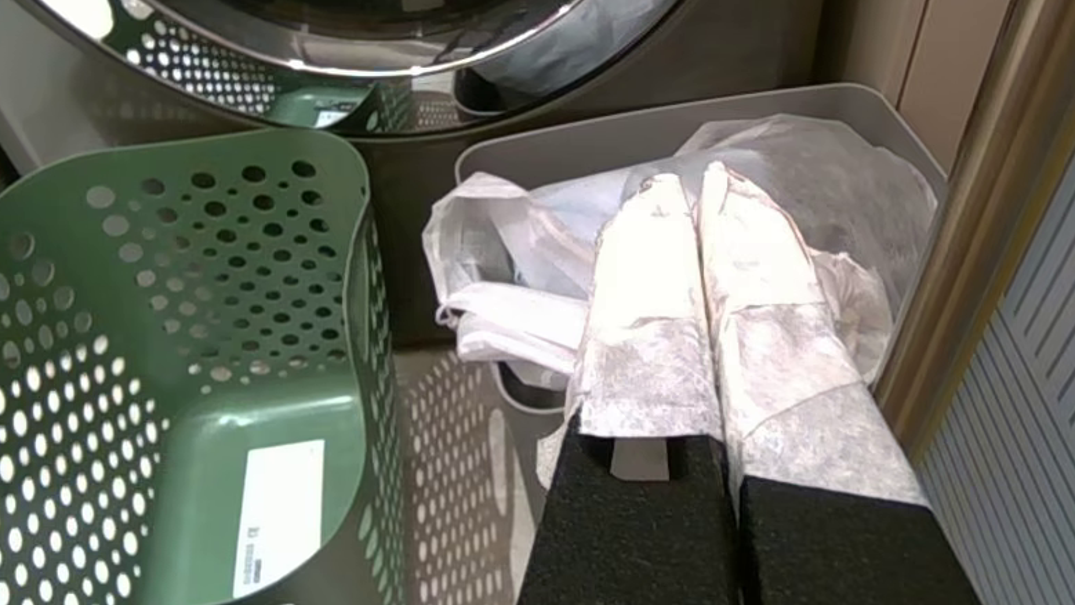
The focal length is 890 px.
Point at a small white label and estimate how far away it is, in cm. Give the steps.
Pixel: (282, 471)
Opposite edges: (240, 516), (320, 519)
Span in pixels = √((320 − 240)² + (519 − 516)²) = 80 px
True span ≈ 7.3 cm
Depth = focal length × true span ÷ span in pixels = 890 × 7.3 ÷ 80 = 81.2 cm
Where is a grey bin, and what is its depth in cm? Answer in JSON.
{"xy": [540, 158], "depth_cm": 71.8}
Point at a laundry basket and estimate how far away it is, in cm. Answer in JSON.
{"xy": [148, 464], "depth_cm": 78.5}
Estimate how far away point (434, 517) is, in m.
0.79
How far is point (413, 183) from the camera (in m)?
0.76
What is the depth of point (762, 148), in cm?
65.2
